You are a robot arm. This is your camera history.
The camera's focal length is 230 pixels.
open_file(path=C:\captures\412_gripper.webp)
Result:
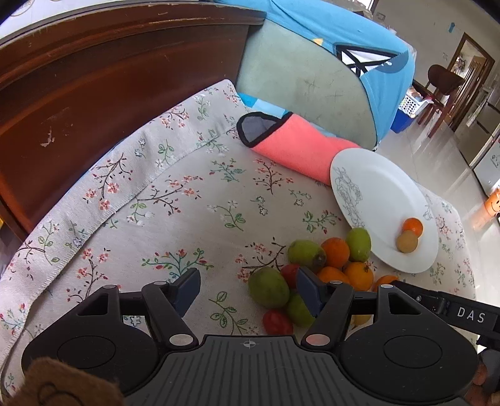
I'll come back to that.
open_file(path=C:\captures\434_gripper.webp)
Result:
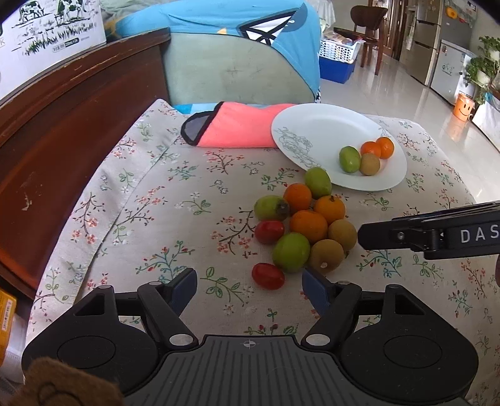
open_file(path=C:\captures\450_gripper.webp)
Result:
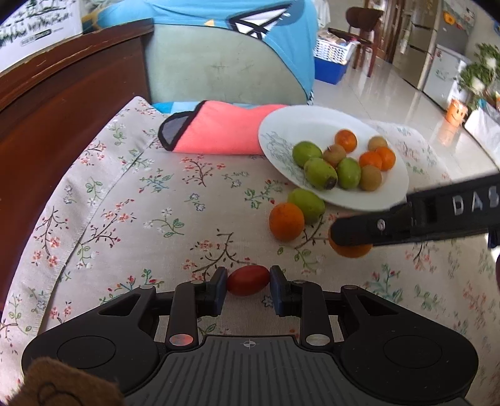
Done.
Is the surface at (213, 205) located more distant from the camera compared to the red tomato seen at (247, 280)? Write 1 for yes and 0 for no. 1
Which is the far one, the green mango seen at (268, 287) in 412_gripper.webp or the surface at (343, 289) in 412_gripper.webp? the green mango seen at (268, 287) in 412_gripper.webp
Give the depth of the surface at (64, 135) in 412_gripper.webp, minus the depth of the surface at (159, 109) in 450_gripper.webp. -0.218 m
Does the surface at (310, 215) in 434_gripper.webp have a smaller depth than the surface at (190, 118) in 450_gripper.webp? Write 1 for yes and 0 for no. 1
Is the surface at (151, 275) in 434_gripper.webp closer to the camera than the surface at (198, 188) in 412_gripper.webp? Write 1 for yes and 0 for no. 1
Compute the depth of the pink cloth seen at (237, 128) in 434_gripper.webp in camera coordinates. 0.310 m
